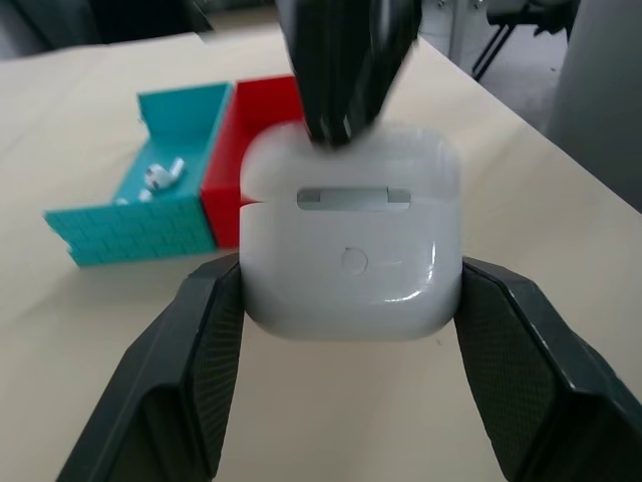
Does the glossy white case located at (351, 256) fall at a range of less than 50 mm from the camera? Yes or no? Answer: no
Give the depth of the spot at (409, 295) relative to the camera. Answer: About 85 mm.
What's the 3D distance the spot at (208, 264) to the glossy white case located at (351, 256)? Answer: Around 34 mm, point to point.
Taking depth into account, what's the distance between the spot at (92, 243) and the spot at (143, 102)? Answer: I get 186 mm.
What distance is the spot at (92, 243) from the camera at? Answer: It's 228 mm away.
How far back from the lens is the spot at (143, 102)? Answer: I'd estimate 359 mm.
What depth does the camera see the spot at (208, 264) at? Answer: It's roughly 93 mm from the lens.
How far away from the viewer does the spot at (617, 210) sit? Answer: It's 222 mm away.
